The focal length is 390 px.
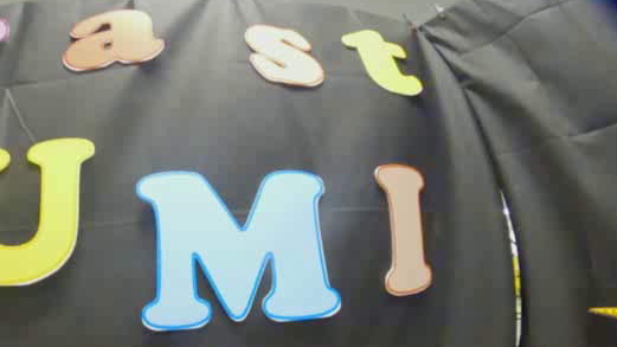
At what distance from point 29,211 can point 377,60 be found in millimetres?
1049

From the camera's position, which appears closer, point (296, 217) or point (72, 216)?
point (72, 216)

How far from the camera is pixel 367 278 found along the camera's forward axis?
2.624 feet

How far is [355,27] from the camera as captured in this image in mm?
1164

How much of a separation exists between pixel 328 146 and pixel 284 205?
0.21 m

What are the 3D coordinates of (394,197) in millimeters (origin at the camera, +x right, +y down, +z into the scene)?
(211, 51, 907)

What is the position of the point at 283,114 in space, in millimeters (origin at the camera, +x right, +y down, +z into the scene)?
(-49, -154, 882)

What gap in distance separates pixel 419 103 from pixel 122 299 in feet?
3.34

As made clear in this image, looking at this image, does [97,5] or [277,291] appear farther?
[97,5]

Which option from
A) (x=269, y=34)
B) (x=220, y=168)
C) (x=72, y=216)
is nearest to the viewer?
(x=72, y=216)

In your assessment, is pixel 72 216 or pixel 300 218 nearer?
pixel 72 216

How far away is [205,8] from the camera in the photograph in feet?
3.32

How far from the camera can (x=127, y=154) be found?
72.1cm

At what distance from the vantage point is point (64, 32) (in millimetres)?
802

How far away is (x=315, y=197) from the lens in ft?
2.65

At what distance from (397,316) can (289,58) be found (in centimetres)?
74.0

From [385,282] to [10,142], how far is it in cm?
89.7

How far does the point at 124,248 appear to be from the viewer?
63.4 centimetres

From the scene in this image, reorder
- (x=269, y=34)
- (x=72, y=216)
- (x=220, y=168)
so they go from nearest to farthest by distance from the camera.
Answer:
(x=72, y=216), (x=220, y=168), (x=269, y=34)

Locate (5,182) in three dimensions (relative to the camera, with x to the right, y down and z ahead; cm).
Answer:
(-59.6, -1.2, 58.7)

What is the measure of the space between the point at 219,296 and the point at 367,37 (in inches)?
39.11

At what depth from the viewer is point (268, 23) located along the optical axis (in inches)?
41.19

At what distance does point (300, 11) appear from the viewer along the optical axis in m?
1.12
